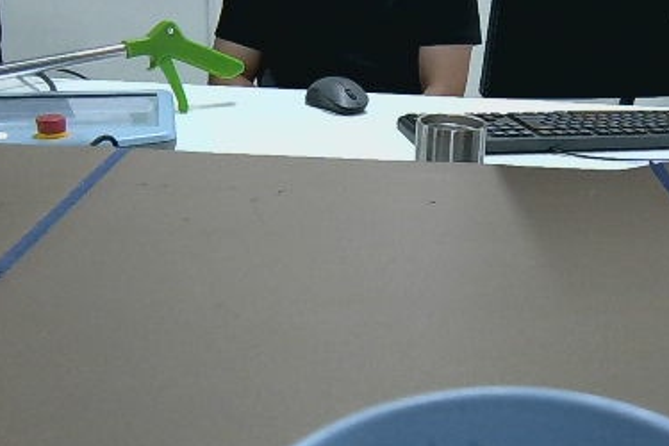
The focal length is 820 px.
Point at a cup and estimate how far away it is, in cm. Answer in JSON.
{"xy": [446, 136], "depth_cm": 65.2}
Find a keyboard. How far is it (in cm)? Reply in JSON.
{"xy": [637, 127], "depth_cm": 111.3}
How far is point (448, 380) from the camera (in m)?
0.34
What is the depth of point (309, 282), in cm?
42.2
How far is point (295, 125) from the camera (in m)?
1.08
